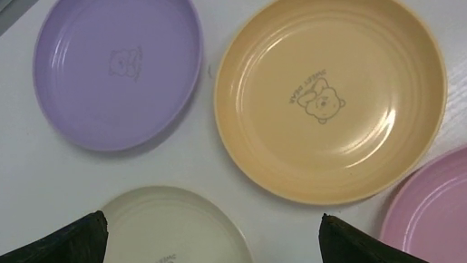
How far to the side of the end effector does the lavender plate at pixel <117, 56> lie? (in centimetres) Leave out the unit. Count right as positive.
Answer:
-11.6
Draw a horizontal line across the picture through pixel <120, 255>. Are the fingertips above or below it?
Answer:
Above
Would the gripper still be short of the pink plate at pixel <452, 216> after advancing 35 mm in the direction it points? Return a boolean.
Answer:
True
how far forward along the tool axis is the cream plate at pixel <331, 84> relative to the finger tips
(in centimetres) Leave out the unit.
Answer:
20.0
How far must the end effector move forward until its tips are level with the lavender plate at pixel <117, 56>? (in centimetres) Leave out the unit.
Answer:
27.4
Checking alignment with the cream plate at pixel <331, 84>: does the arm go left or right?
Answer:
right
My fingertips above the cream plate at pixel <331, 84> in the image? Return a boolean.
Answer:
False
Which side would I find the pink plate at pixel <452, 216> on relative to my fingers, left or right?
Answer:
right
